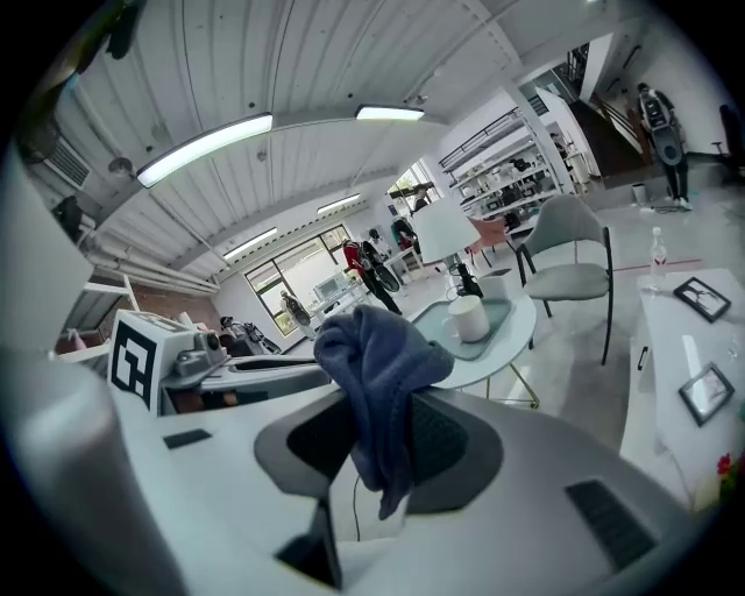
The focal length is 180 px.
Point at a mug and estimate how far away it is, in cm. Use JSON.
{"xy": [467, 311], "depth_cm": 37.0}
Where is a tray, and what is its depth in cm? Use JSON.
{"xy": [431, 321], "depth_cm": 61.2}
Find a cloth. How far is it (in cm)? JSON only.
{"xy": [370, 350], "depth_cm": 9.5}
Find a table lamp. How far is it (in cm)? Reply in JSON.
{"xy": [444, 228], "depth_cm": 49.0}
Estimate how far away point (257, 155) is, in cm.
156.5
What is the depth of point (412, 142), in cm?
300.8
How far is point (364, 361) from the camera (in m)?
0.093
